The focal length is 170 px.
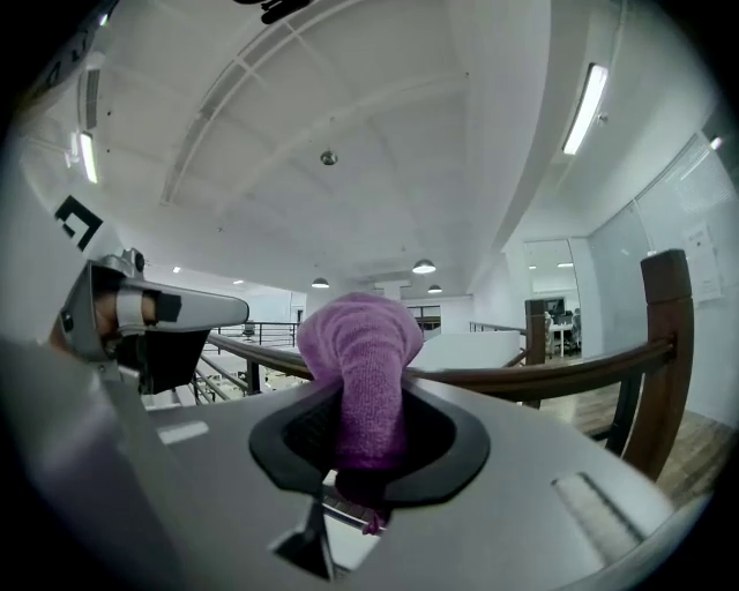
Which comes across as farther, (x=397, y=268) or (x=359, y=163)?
(x=397, y=268)

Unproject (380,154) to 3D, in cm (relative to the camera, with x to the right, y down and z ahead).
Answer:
(9.8, -217.0, 230.2)

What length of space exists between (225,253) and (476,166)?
5.501 m

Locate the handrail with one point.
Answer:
(543, 373)

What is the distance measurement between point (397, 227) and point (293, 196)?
8.371ft

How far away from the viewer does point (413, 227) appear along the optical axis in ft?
13.974

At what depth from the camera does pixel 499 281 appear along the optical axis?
9.226 feet

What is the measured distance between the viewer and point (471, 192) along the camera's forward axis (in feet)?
9.401

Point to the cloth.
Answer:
(360, 371)

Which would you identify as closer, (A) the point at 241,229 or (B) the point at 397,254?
(A) the point at 241,229

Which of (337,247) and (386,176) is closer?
(386,176)

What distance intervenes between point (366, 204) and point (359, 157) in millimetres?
1177

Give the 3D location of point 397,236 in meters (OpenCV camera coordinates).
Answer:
(0.650, -1.563, 4.645)

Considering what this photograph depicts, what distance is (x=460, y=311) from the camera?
6859 millimetres

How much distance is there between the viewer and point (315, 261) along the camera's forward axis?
21.053 feet

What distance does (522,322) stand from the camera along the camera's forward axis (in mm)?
2047

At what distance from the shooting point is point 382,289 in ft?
22.930

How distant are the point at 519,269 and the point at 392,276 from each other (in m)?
5.683

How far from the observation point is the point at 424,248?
5.259 m
